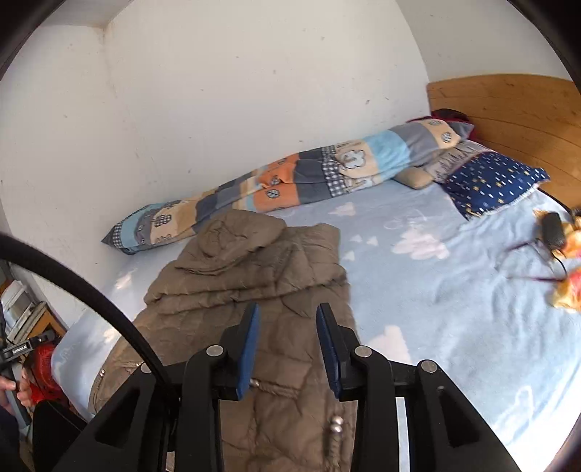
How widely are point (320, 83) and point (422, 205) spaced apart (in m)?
0.884

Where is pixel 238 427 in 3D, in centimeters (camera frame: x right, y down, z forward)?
(-6.0, 22.2, 20.4)

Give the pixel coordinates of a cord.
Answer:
(560, 263)

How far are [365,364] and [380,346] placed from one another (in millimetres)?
248

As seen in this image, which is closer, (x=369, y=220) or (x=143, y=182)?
(x=369, y=220)

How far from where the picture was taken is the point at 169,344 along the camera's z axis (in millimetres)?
352

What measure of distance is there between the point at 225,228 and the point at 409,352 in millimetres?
492

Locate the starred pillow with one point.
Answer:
[494, 182]

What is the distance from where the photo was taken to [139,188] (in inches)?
49.69

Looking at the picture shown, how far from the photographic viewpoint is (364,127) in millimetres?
1052

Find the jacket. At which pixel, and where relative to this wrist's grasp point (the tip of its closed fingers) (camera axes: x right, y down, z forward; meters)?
(254, 276), offset (-0.059, 0.013, 0.265)

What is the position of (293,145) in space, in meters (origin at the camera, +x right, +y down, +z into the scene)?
(0.037, -0.586, 1.151)

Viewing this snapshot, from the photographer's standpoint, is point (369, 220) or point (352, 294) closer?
point (352, 294)

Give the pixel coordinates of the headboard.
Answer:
(508,109)

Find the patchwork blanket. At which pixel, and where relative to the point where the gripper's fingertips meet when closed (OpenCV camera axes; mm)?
(291,178), offset (16, -304, 677)

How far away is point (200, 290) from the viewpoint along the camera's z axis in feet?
1.395

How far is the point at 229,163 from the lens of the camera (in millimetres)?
1230

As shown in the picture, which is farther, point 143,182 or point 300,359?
point 143,182

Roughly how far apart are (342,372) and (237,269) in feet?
1.244

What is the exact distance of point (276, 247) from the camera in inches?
17.74

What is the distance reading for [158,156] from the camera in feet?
3.971

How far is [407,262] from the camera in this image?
0.392 m

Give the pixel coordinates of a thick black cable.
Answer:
(91, 294)
